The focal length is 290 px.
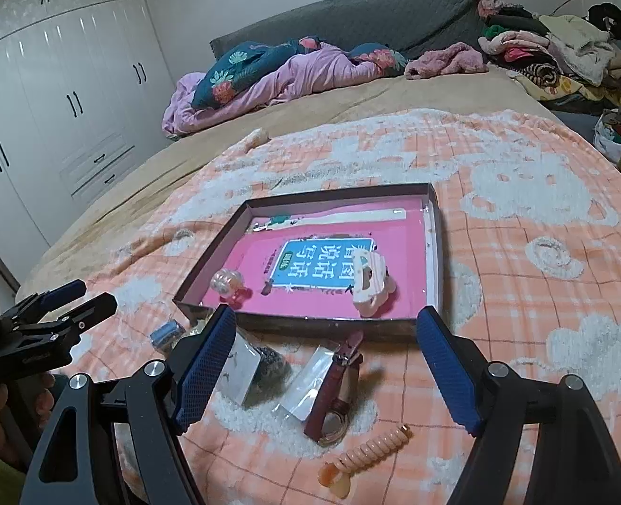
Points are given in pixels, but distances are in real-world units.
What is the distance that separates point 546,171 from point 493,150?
0.13 m

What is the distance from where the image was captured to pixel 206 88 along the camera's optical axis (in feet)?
4.48

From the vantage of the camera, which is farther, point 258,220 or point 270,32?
point 270,32

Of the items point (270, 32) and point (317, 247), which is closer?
point (317, 247)

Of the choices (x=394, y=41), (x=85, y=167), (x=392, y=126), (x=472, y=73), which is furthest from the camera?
(x=85, y=167)

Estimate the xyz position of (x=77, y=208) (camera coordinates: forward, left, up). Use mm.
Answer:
(1718, 1831, 309)

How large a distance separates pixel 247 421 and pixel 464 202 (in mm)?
389

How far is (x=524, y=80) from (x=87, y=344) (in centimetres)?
183.7

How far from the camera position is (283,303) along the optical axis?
1.084 feet

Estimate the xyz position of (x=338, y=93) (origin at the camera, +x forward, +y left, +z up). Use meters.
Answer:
(1.245, -0.127, 0.764)

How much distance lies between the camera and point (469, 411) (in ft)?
0.22

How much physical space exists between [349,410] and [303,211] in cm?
31.8

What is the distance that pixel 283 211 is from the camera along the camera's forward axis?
1.559 ft

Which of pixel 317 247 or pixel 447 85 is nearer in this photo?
pixel 317 247

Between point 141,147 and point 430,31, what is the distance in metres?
2.54

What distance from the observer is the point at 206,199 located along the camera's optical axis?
0.65 meters

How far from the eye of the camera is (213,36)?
1983 mm

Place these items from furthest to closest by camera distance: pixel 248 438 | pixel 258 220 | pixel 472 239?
pixel 258 220 → pixel 472 239 → pixel 248 438

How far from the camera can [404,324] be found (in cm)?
23.1

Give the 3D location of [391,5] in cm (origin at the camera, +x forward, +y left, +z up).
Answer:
(136.5, -51.7, 164.7)

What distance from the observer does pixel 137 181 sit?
43.86 inches

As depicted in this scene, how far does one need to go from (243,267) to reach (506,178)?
0.44m

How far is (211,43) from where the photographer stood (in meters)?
1.95
